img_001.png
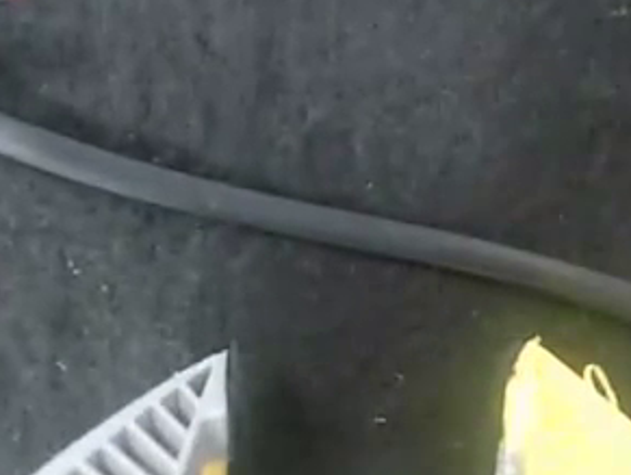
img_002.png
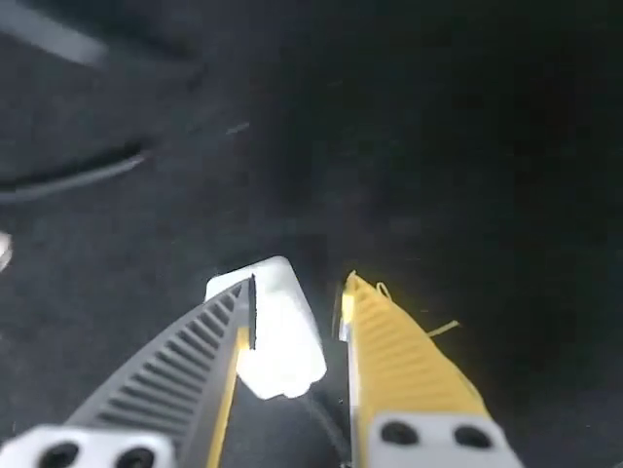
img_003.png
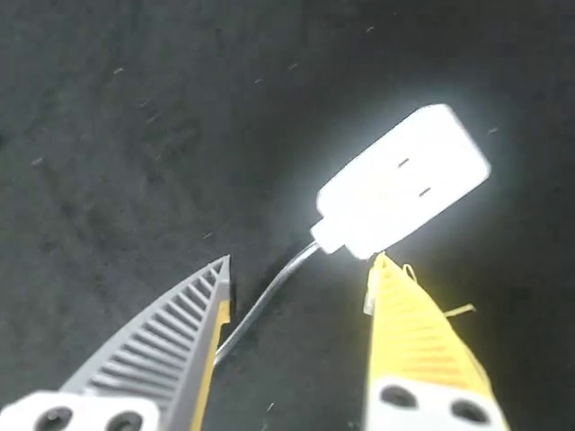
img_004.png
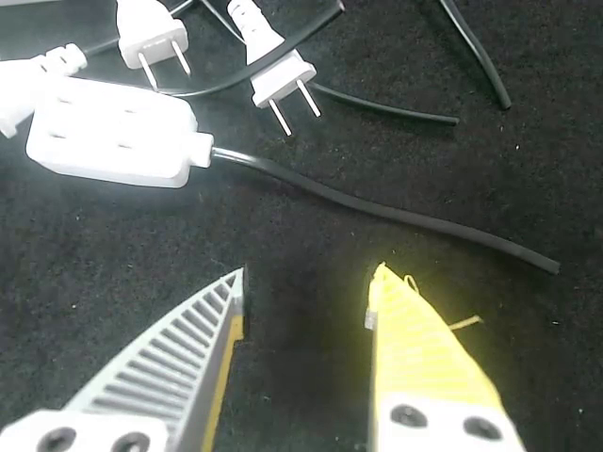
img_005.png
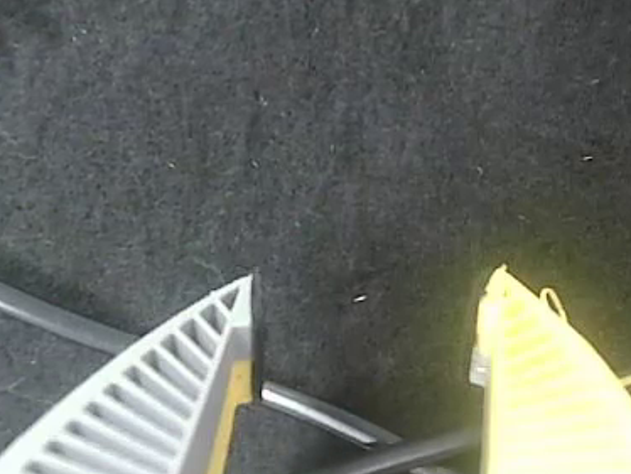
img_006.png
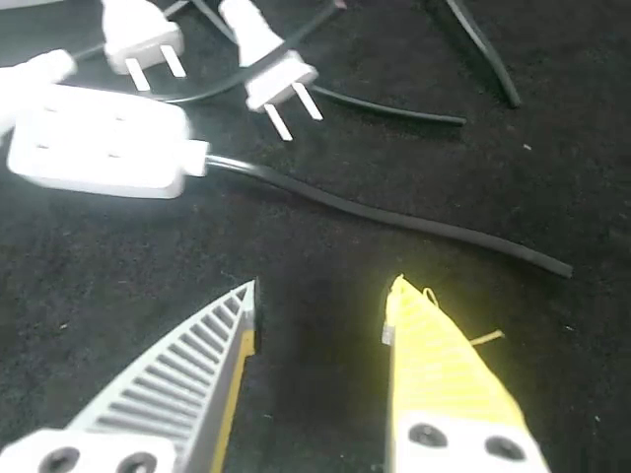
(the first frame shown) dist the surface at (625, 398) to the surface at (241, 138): 2.5 inches
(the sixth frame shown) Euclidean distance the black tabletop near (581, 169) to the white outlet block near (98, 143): 6.7 inches
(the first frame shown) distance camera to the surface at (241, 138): 5.1 inches
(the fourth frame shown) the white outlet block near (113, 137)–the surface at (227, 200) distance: 1.7 inches
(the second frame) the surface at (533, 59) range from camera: 4.6 inches
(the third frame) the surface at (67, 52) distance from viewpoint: 6.0 inches
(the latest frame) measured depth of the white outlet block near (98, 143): 5.5 inches
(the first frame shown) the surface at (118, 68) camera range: 5.0 inches
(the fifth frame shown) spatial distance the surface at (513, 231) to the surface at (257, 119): 2.2 inches
